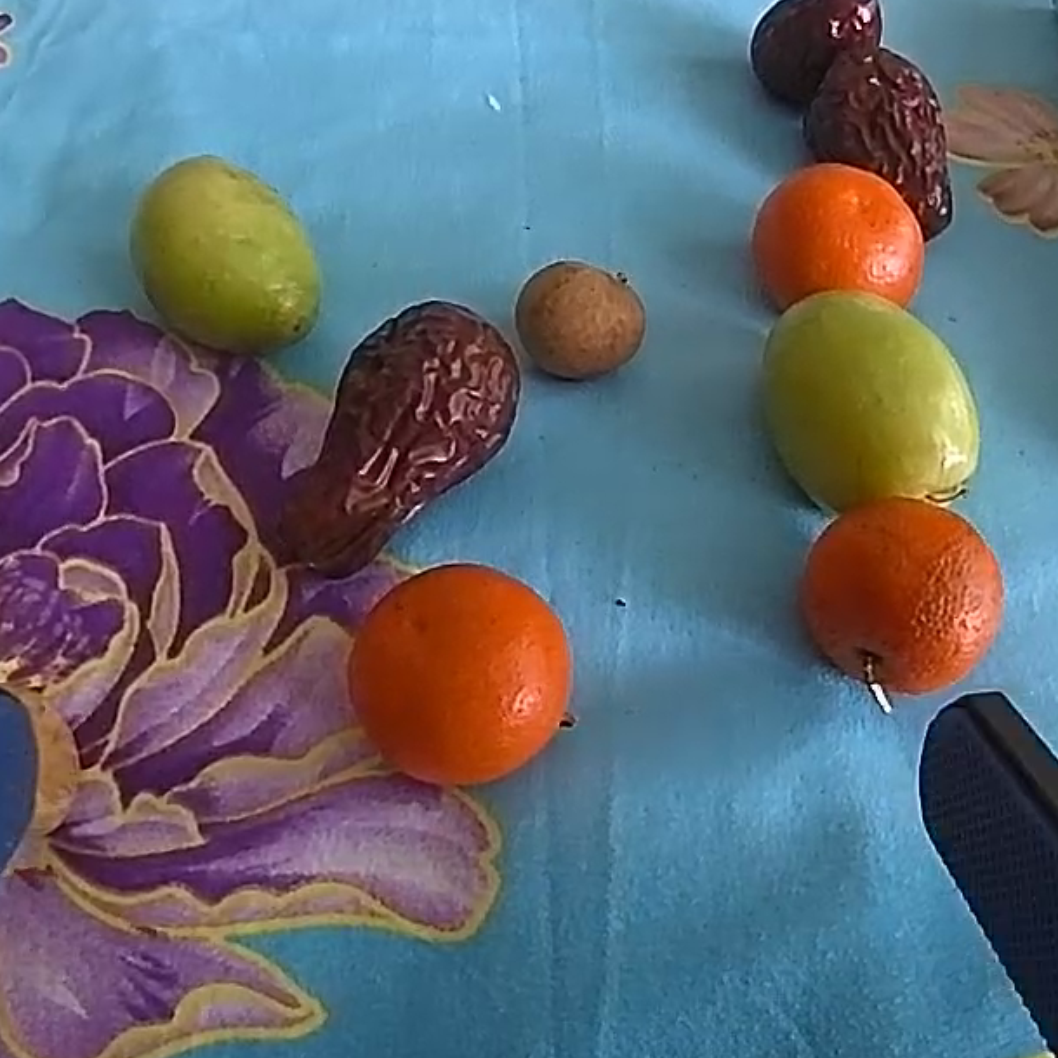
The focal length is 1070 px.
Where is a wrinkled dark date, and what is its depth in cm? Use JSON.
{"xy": [428, 398], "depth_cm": 18.6}
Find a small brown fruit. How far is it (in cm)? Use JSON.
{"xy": [582, 320], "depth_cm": 21.1}
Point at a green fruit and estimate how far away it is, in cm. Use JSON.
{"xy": [862, 390], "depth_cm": 18.5}
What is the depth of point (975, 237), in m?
0.254
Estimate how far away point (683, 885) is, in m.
0.153
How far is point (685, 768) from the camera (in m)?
0.167
